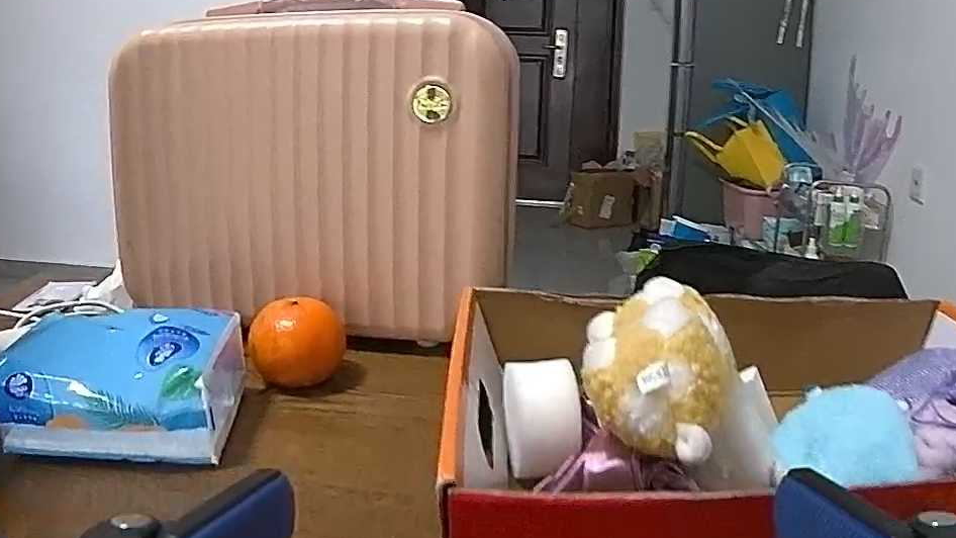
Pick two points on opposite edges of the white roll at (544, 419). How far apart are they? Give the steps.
Physical size: about 3.8 cm
Opposite edges: (504, 424), (581, 416)
Size in pixels = sqrt((581 - 504)^2 + (424 - 416)^2) = 77 px
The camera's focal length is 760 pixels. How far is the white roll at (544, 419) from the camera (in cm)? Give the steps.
Distance = focal length * physical size / size in pixels = 760 * 3.8 / 77 = 37.5 cm
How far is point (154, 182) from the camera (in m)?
0.501
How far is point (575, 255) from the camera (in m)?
3.810
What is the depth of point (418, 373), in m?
0.503
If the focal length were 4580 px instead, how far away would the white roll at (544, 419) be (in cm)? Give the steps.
Distance = focal length * physical size / size in pixels = 4580 * 3.8 / 77 = 226.0 cm
